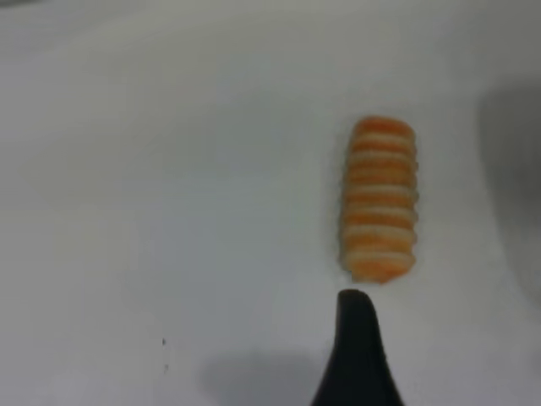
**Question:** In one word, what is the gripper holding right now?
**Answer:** Nothing

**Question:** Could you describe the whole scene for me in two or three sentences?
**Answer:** A small, oblong orange item with paler bands, which looks a bit like bread, lies on a plain whitish surface. A dark, rounded gripper finger reaches in from the bottom edge, just below the item. A blurry grey shape shows at the right edge, and the rest of the surface is mostly bare.

**Question:** Checking: how far is the spot at (345, 266) from the bread located at (379, 199) in millimeters? Leave out the unit.
**Answer:** 64

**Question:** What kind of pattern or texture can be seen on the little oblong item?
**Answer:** Ridged crosswise stripes

